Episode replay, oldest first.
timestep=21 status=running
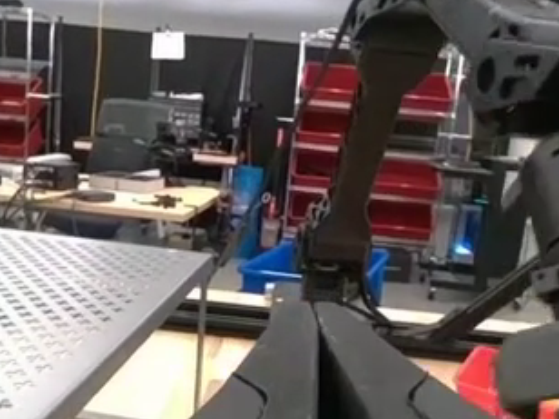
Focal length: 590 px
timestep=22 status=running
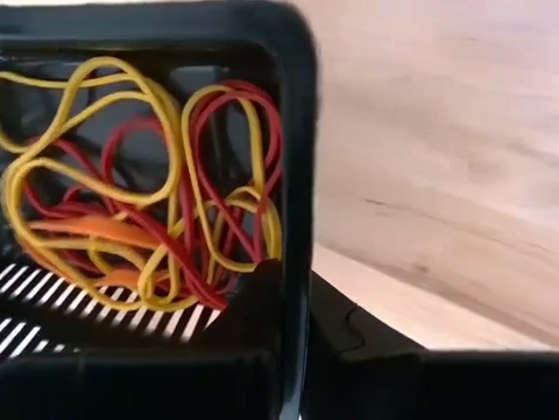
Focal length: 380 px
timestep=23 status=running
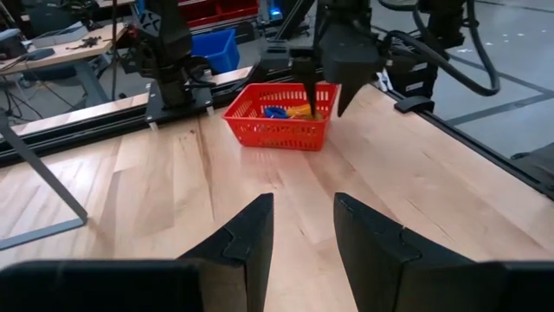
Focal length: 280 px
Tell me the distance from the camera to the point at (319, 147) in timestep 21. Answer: I'd estimate 14.6 feet.
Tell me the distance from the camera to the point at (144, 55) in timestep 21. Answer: Around 15.4 feet.
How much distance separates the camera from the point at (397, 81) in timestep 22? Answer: The camera is 0.5 feet from the point at (397, 81) in timestep 22.
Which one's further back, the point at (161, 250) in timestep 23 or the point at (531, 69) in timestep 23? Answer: Looks like the point at (531, 69) in timestep 23.
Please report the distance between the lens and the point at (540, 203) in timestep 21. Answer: 0.8 feet, roughly.
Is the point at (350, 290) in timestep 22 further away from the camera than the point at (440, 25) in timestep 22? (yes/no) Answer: Yes
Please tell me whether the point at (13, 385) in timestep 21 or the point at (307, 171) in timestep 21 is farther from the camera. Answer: The point at (307, 171) in timestep 21 lies farther out.
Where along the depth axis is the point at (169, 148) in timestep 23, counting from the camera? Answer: Maybe 1.5 feet.
